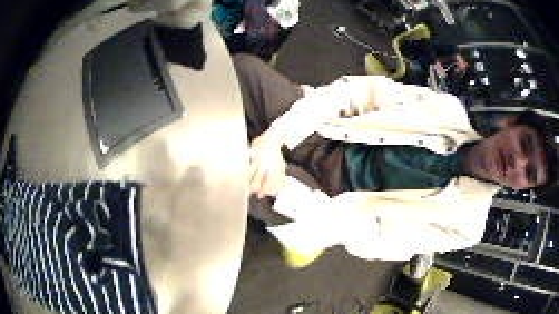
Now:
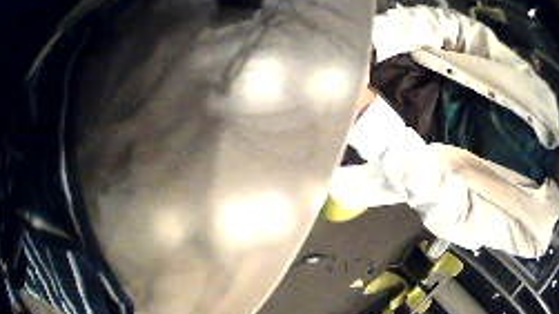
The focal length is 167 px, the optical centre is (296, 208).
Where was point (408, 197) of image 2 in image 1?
[331, 240]
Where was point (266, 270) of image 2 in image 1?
[222, 287]
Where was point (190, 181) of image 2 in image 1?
[186, 248]
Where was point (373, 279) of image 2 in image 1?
out of view
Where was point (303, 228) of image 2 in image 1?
[234, 264]
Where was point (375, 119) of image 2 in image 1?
[291, 191]
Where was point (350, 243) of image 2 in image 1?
[330, 287]
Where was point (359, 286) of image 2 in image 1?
out of view
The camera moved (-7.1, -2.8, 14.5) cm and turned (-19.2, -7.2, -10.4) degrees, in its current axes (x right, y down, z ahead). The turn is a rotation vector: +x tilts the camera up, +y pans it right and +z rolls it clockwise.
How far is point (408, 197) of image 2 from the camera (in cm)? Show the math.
Match in image 1: (331, 240)
Lens distortion: too large to triangulate
Depth ~ 26.8 cm
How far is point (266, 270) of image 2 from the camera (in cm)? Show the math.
Match in image 1: (222, 287)
Lens distortion: too large to triangulate
Depth ~ 11.7 cm
